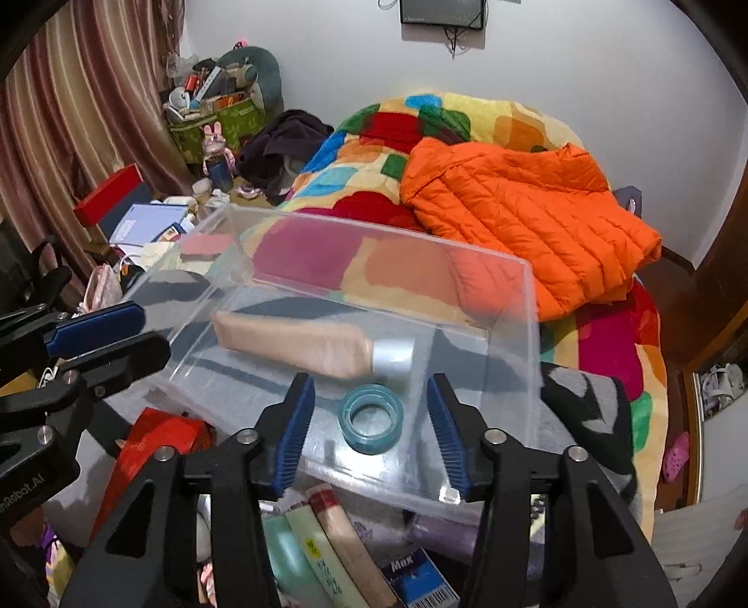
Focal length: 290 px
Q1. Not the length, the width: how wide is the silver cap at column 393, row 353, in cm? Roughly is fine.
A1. 3 cm

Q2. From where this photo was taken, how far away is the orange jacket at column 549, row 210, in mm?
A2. 353 mm

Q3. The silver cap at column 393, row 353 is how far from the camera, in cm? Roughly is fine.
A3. 19 cm

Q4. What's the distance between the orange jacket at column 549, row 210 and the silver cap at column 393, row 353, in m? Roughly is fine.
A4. 0.35 m

